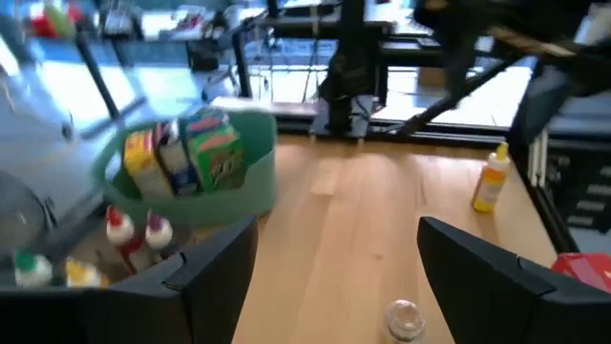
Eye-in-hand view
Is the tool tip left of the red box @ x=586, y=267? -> Yes
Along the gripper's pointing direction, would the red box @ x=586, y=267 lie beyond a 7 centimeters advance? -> Yes
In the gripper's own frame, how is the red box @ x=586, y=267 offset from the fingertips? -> Right 23.4 centimeters, then down 11.2 centimeters, then forward 13.0 centimeters
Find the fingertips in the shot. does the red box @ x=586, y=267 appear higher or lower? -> Lower
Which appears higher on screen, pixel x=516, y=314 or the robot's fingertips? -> The robot's fingertips
